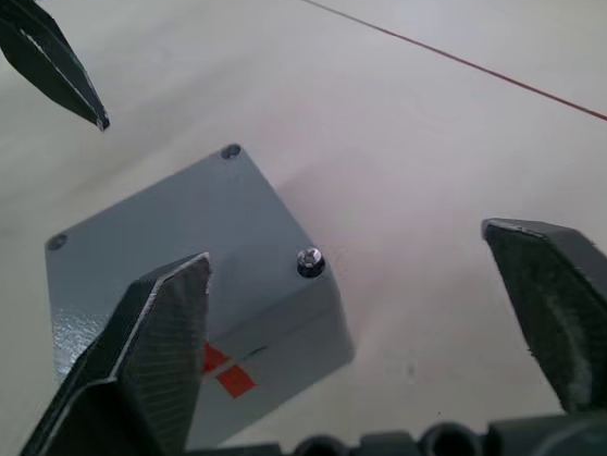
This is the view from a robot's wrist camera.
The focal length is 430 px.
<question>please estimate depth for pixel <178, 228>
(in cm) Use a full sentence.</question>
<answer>Pixel <178, 228> lies at roughly 13.6 cm from the camera.</answer>
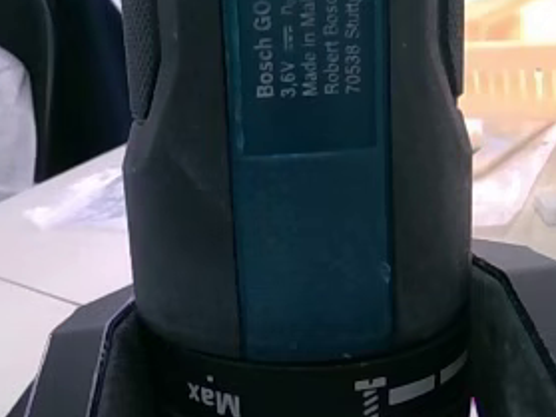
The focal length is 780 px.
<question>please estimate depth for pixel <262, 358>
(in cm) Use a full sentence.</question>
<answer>Pixel <262, 358> lies at roughly 7.5 cm from the camera.</answer>
